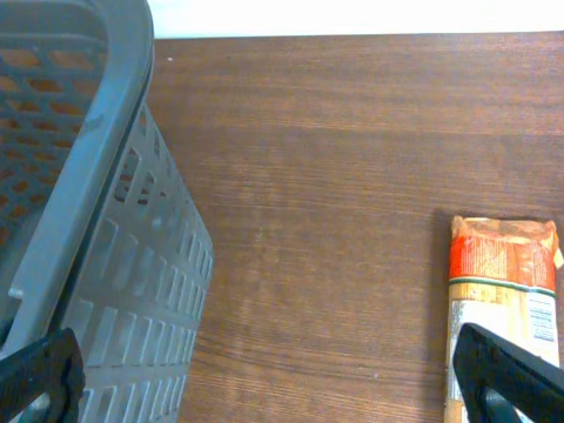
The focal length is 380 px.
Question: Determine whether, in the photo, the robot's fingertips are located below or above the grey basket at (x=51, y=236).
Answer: below

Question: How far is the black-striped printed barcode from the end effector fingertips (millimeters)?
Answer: 319mm

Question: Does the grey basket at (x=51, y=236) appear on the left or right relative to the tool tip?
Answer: left

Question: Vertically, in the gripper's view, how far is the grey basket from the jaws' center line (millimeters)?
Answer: up by 12mm

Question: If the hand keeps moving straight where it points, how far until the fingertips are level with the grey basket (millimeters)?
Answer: 35mm

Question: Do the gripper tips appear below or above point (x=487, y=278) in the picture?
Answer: below

